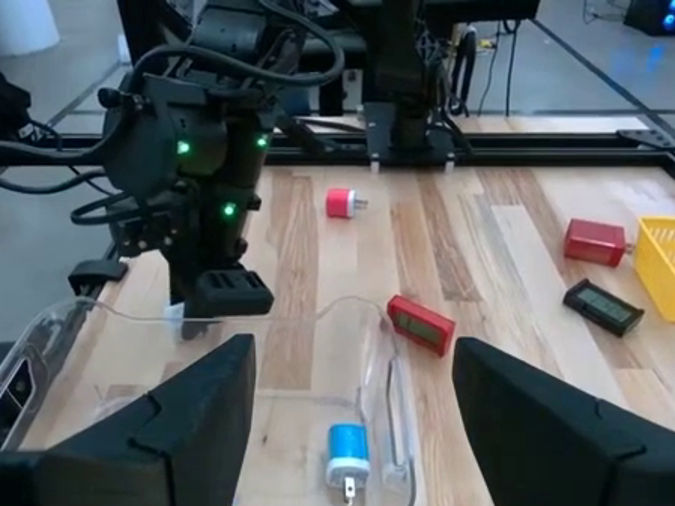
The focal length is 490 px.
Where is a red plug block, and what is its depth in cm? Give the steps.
Location: (596, 242)
Endpoints: (592, 262), (600, 222)
Apparent size = √((600 - 592)² + (262 - 222)²) = 41 px
Real size ≈ 4.8 cm
Depth = focal length × real size / apparent size = 490 × 4.8 / 41 = 57.4 cm
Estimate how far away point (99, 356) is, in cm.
45.7
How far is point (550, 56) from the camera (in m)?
3.84
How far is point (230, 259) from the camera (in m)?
0.41
